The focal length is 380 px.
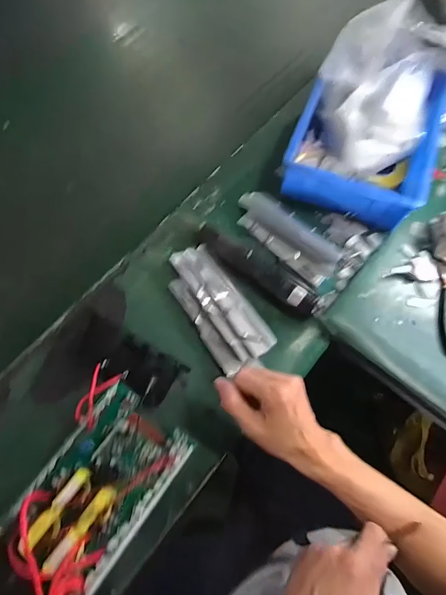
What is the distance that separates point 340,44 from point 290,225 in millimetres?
295

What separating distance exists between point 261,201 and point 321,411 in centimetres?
77.6

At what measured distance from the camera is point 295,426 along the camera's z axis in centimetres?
38.9

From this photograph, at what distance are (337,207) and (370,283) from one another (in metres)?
0.124

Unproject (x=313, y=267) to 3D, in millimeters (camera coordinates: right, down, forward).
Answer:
(133, -45, 560)

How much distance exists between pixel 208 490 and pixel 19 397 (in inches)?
14.45

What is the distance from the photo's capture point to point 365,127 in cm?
57.4

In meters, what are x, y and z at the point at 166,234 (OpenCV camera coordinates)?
(-0.087, -0.096, 0.584)

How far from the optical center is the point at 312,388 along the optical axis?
44.62 inches

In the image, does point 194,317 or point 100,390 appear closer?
point 100,390

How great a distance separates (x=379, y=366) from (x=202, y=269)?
0.918 ft

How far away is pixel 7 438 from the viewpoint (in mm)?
458

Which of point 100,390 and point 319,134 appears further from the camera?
point 319,134

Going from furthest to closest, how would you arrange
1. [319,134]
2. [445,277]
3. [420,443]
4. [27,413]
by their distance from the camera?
[420,443]
[319,134]
[445,277]
[27,413]

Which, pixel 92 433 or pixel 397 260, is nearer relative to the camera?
pixel 92 433

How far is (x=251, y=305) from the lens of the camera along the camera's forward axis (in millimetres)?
528

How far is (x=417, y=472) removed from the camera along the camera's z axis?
101.0 centimetres

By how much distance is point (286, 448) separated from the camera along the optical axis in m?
0.396

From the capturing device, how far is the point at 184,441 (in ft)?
1.456

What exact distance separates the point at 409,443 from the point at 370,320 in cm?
67.1

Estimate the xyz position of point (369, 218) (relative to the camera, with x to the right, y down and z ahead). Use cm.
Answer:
(22.2, -12.0, 57.8)

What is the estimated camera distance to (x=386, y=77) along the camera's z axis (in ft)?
1.902

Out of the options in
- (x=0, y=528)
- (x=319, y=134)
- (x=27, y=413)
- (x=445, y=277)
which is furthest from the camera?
(x=319, y=134)
